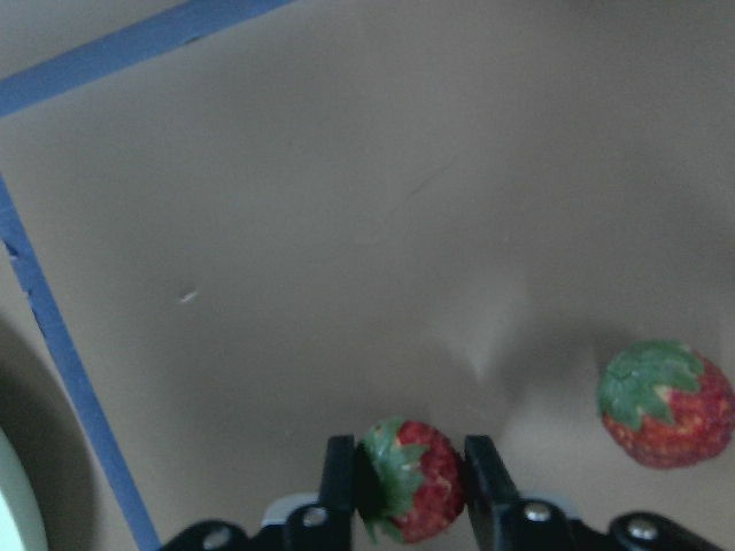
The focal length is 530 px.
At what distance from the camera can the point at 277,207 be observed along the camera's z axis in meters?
0.157

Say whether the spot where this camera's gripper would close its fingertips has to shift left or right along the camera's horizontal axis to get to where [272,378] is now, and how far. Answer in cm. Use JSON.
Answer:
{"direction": "left", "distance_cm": 4.3}

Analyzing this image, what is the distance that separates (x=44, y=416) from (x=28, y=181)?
8.1cm

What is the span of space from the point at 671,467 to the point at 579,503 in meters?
0.040

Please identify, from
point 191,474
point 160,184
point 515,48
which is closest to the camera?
point 515,48

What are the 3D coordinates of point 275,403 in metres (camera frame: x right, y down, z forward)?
(-0.030, 0.041, 0.172)

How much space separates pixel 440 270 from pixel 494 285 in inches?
0.63

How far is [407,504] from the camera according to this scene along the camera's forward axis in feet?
0.438

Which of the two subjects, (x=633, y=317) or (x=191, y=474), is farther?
(x=191, y=474)

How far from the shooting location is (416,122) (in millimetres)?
146

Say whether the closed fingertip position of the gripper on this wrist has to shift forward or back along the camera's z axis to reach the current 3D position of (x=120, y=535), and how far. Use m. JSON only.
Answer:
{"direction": "forward", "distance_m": 0.032}

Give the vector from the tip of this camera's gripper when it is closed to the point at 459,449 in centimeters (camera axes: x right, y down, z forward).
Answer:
(1.6, -0.4, 0.6)

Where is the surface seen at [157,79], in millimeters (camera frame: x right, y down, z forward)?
(-60, -57, 153)

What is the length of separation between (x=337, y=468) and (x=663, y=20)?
5.50 inches

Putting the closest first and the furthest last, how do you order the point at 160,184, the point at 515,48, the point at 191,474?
the point at 515,48 → the point at 160,184 → the point at 191,474

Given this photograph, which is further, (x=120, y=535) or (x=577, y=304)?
(x=120, y=535)

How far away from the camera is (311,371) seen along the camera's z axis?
16.8cm

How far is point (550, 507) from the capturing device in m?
0.115

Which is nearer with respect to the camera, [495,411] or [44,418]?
[495,411]

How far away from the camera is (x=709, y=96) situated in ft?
0.443

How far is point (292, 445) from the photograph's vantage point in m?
0.175

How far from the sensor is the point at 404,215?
0.152 metres

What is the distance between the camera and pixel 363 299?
0.525ft

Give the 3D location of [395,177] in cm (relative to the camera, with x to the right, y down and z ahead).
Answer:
(0.7, -2.8, 15.0)

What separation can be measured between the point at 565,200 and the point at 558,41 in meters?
0.041

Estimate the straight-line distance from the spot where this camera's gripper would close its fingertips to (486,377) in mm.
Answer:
36

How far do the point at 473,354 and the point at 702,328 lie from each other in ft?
0.209
